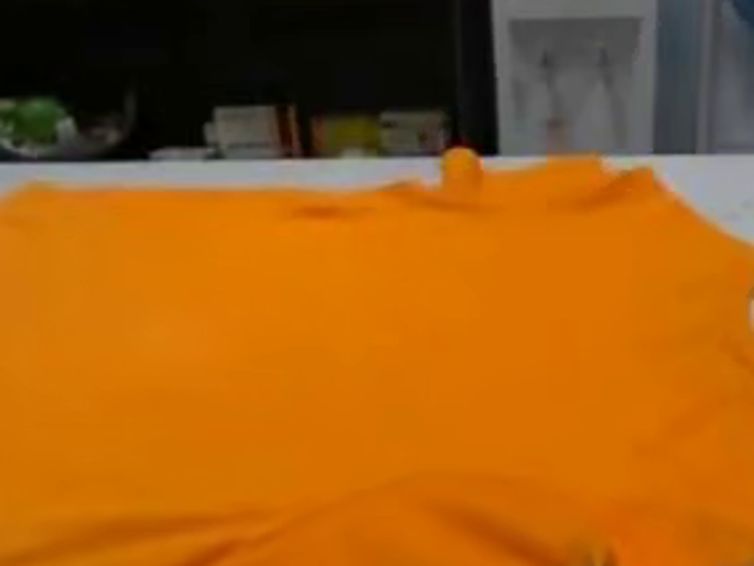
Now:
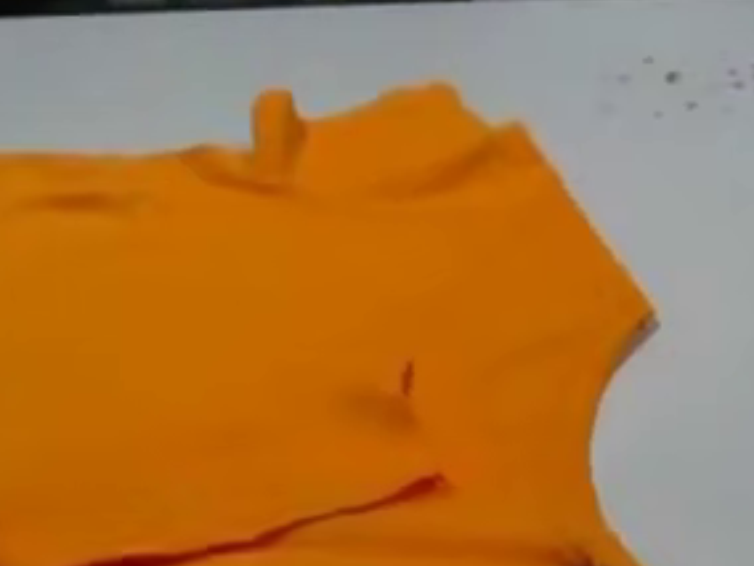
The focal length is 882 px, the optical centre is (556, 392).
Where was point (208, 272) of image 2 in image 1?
[379, 368]
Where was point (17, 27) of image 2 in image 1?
[132, 169]
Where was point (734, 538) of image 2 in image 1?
out of view
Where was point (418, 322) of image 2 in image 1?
[604, 412]
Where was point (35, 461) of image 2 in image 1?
[254, 528]
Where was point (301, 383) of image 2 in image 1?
[507, 462]
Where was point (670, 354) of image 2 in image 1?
out of view
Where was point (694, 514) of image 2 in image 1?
out of view
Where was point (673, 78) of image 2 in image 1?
out of view
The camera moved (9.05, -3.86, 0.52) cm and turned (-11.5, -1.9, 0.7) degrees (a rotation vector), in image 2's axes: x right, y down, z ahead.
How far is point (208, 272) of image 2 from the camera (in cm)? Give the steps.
Match in image 1: (379, 368)
Lens distortion: small
With the camera's turn undone = (379, 368) rotated by (11.5, 1.9, -0.7) degrees = (404, 190)
Parallax in x = 404 - 208 = 196 px
Pixels from centre = 404 - 556 = -152 px
Depth = (focal length * move right - pixels from centre * move ahead) / parallax = (882 * 9.05 - (-152) * 0.52) / 196 = (7982.1 - (-79.04)) / 196 = 8061.14 / 196 = 41.1 cm
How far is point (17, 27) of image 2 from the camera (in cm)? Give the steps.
Match in image 1: (132, 169)
Lens distortion: small
With the camera's turn undone = (132, 169) rotated by (11.5, 1.9, -0.7) degrees = (134, -21)
Parallax in x = 134 - 17 = 117 px
Pixels from centre = 134 - 556 = -422 px
Depth = (focal length * move right - pixels from centre * move ahead) / parallax = (882 * 9.05 - (-422) * 0.52) / 117 = (7982.1 - (-219.44)) / 117 = 8201.54 / 117 = 70.1 cm
